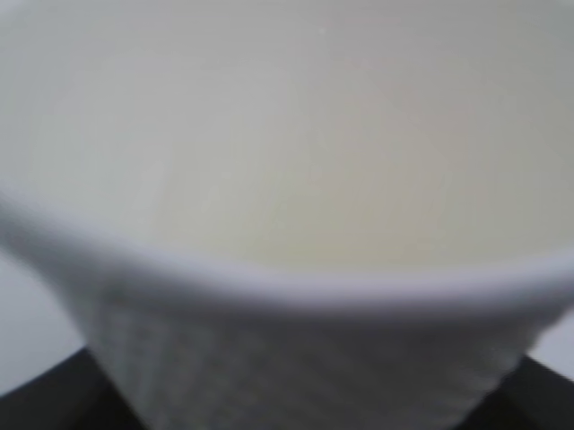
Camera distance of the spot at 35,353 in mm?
Estimated at 215 mm.

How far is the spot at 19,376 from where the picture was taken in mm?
The spot at 19,376 sits about 203 mm away.

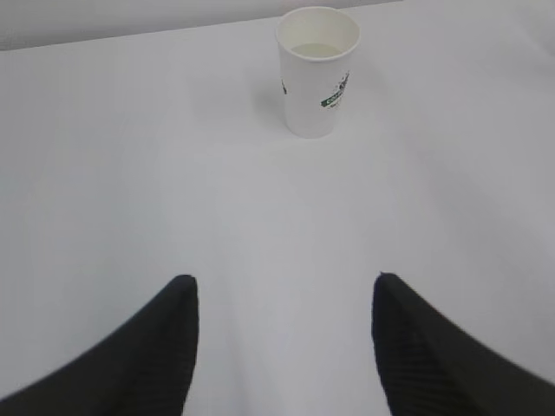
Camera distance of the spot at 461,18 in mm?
Estimated at 634 mm.

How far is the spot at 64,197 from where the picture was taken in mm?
The spot at 64,197 sits about 435 mm away.

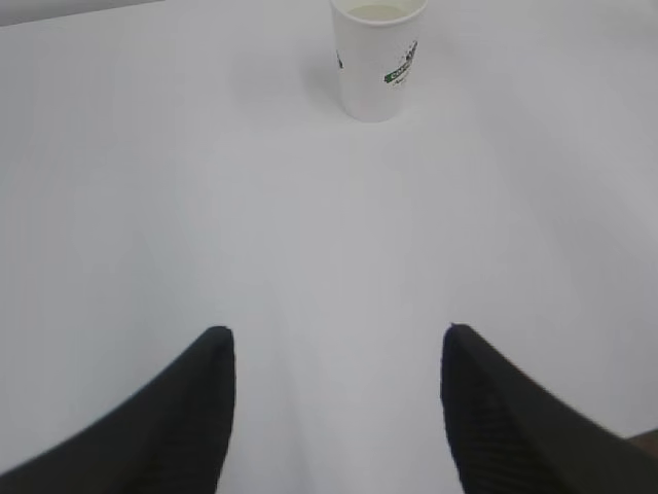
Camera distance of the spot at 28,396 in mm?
Estimated at 346 mm.

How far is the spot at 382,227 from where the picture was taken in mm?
The spot at 382,227 sits about 413 mm away.

